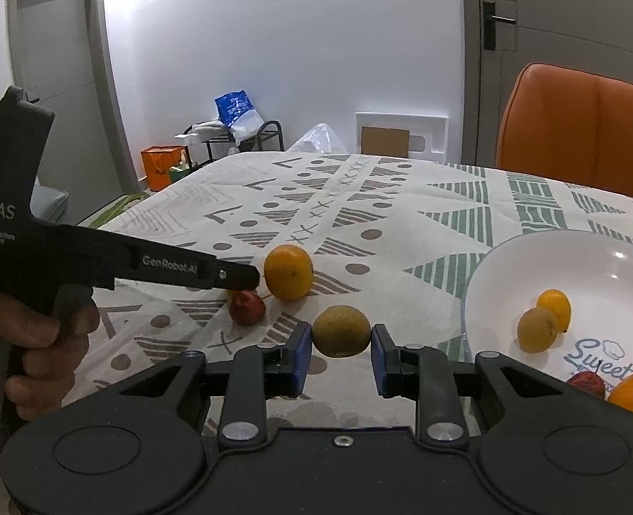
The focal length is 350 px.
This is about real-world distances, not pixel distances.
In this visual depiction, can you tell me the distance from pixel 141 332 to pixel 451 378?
0.769ft

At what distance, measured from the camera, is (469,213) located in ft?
1.05

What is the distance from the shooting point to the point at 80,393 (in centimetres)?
18.9

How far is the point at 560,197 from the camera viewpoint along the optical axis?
13.27 inches

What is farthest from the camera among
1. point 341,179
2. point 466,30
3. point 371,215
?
point 466,30

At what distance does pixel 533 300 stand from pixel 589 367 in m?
0.06

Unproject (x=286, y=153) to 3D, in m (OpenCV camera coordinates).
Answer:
(-0.050, -0.168, 0.551)

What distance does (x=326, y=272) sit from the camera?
27.2cm

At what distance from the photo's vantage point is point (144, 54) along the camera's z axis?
2.03 meters

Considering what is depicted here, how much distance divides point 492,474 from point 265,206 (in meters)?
0.36

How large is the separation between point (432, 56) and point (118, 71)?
2259 mm

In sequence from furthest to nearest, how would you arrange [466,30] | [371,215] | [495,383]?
[466,30]
[371,215]
[495,383]

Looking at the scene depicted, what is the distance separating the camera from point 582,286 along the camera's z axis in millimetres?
202

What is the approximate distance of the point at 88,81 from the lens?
2.00 meters

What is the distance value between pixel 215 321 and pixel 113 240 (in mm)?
123

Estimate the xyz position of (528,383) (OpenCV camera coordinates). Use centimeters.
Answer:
(5.1, 3.2, 7.0)

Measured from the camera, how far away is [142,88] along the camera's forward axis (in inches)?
87.01

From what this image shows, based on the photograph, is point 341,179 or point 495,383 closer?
point 495,383

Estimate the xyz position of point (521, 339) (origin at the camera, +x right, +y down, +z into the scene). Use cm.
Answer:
(12.0, 5.0, 17.7)

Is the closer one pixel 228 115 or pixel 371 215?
pixel 371 215

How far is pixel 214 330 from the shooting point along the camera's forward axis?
236 millimetres

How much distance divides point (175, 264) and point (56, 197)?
5.157 feet

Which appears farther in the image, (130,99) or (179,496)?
(130,99)
